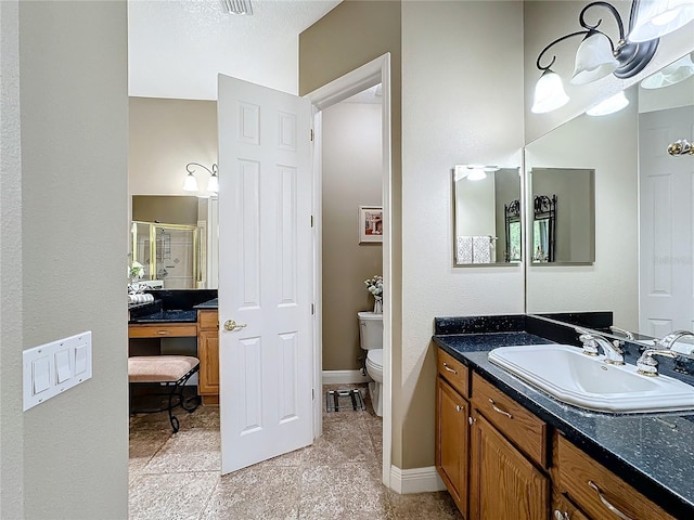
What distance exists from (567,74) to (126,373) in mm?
2185

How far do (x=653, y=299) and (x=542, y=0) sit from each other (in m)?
1.57

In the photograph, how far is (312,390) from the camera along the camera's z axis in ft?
7.72

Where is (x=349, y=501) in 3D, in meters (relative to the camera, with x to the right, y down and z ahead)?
(0.01, 1.24, 1.78)

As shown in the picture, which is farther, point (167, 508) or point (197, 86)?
point (197, 86)

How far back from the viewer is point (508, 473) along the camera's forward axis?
1.17m

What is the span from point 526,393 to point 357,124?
300 cm

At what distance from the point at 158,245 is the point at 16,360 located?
2.98 m

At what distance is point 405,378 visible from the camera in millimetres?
1860

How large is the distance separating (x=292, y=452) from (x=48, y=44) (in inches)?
89.0

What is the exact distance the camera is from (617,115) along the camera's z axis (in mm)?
1410

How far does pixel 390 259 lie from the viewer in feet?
6.20

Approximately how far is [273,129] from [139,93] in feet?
6.54

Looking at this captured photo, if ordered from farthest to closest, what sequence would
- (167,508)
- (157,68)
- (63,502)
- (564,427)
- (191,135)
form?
(191,135), (157,68), (167,508), (564,427), (63,502)

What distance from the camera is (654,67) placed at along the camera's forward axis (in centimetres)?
128

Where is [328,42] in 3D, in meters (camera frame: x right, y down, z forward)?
(-0.12, -1.39, 2.22)

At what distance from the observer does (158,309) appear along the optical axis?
10.5 feet

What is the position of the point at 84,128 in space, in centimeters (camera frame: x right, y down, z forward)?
(-63, -31, 83)

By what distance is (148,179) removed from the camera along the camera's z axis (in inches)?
132

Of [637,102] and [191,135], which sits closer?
[637,102]

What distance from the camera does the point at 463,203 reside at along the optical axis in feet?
6.23

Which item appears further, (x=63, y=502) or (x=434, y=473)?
(x=434, y=473)

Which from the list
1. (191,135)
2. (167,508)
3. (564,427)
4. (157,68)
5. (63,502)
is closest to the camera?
(63,502)
